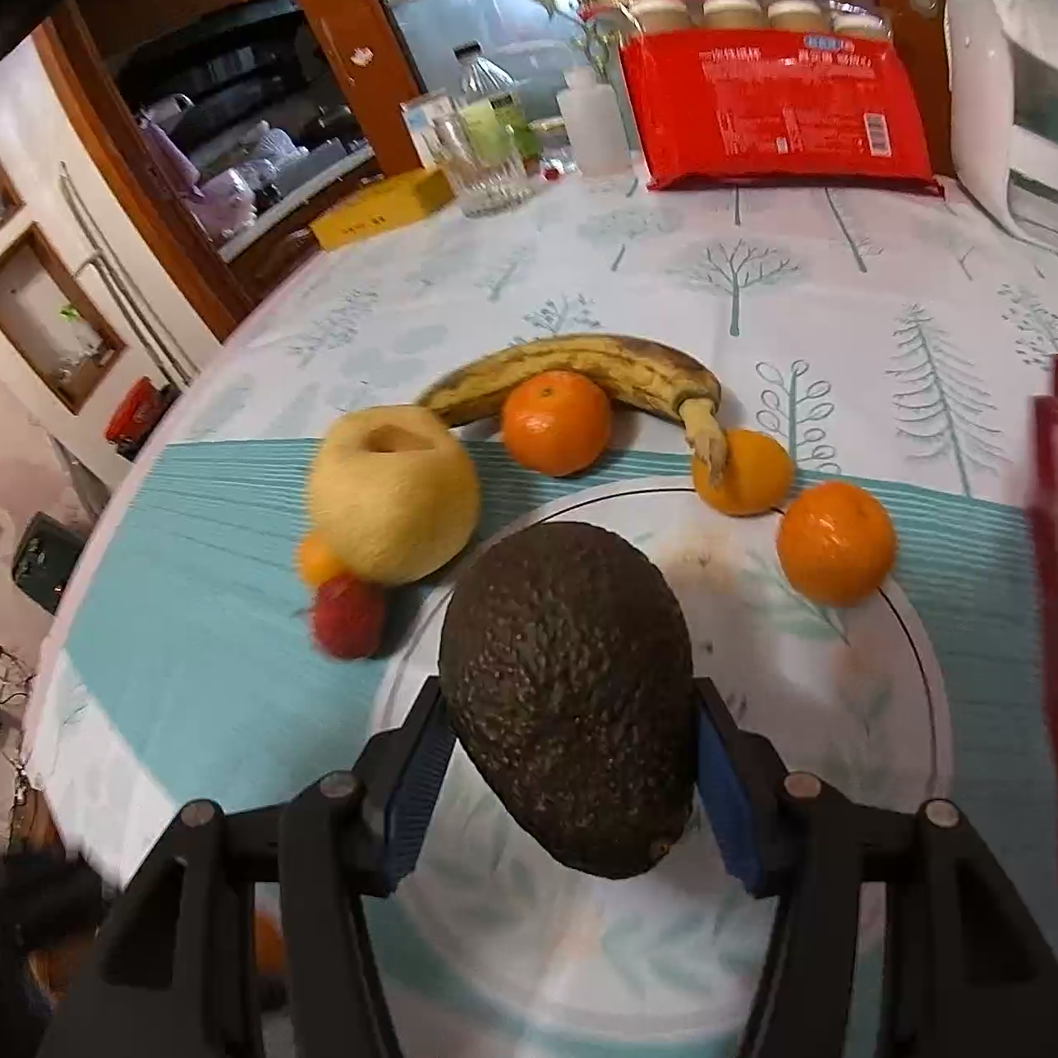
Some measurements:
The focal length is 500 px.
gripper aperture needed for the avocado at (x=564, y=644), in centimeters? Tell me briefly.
The estimated width of the avocado at (x=564, y=644) is 5.0 centimeters.
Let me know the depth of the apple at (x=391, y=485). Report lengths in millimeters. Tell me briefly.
The depth of the apple at (x=391, y=485) is 156 millimeters.
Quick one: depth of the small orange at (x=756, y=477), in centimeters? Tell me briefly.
From the viewpoint of this photo, the small orange at (x=756, y=477) is 16.2 centimeters away.
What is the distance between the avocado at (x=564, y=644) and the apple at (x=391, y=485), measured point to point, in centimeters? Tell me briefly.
Measured in 3D, the distance from the avocado at (x=564, y=644) to the apple at (x=391, y=485) is 9.5 centimeters.
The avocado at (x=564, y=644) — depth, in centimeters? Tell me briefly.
The avocado at (x=564, y=644) has a depth from the camera of 9.0 centimeters.
